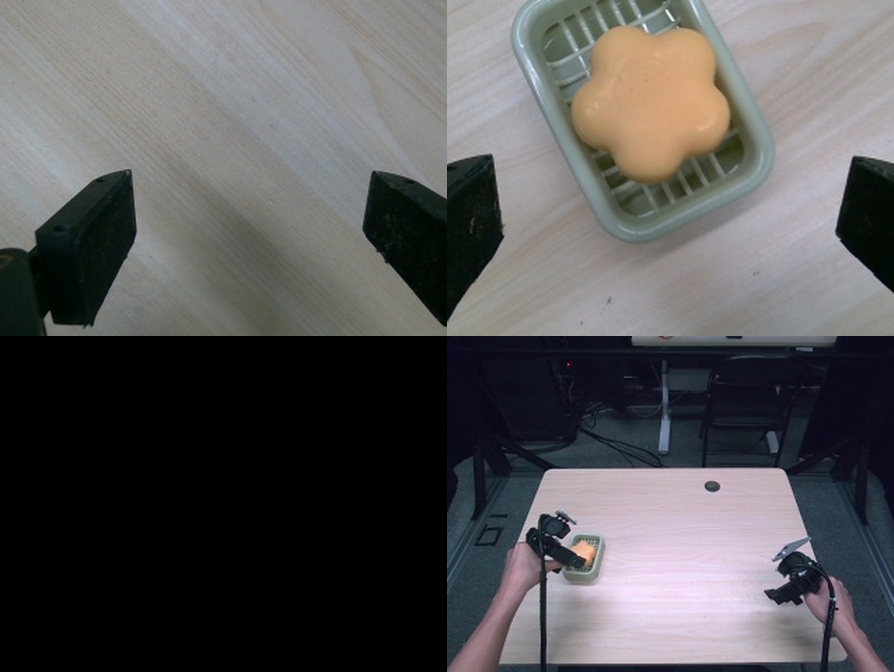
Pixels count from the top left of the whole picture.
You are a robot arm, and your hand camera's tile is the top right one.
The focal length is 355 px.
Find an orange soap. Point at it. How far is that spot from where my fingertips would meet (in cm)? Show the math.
Where the fingertips would meet: at (676, 174), depth ≈ 11.2 cm
Orange soap: at (653, 101), depth ≈ 14.1 cm
Ahead = object depth - fingertip depth = 14.1 - 11.2 = 2.9 cm
Right of the fingertips ≈ -0.6 cm
Down from the fingertips ≈ -2.8 cm
Total distance = √(ahead² + right² + down²) = √(2.9² + (-0.6)² + (-2.8)²) = 4.1 cm
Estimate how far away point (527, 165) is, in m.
0.189
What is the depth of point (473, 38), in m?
0.190
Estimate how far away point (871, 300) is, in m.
0.180
